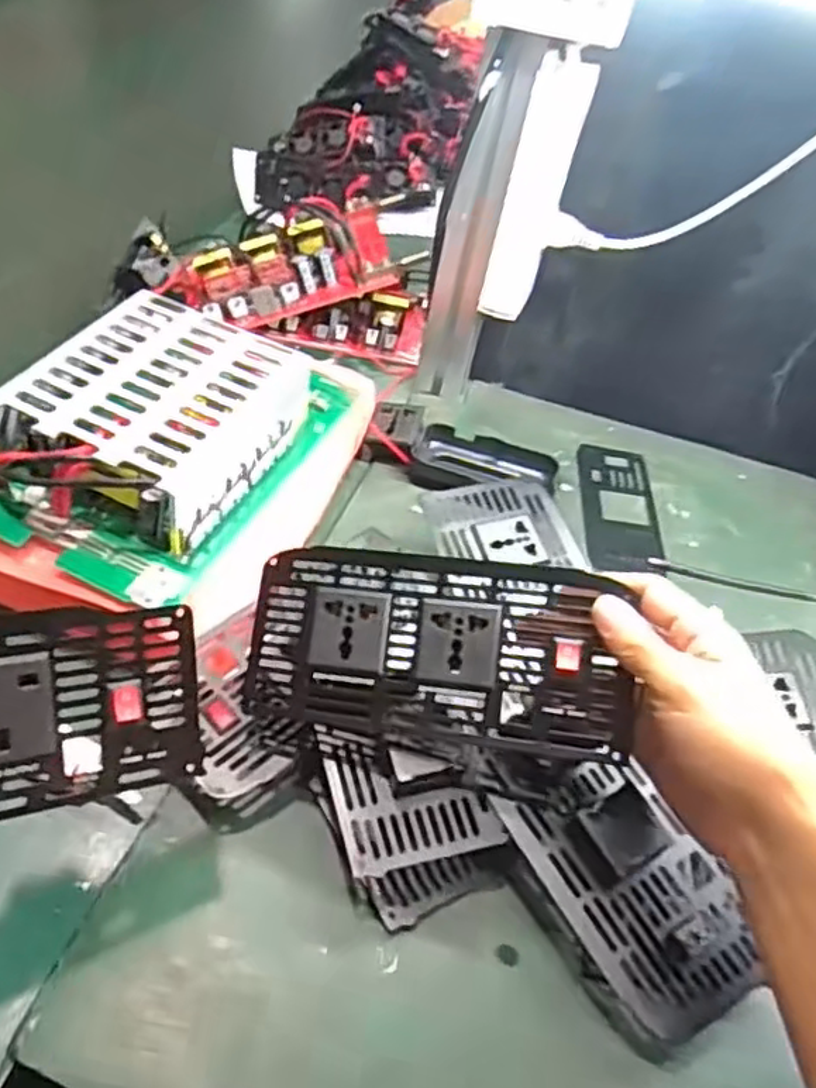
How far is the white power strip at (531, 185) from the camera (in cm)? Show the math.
Opposite edges: (575, 49), (499, 319)
True span ≈ 20.2 cm
Span in the image = sqrt((575 - 499)^2 + (319 - 49)^2) = 280 px
Focal length ≈ 830 px
Depth = focal length * true span / span in the image = 830 * 20.2 / 280 = 59.9 cm
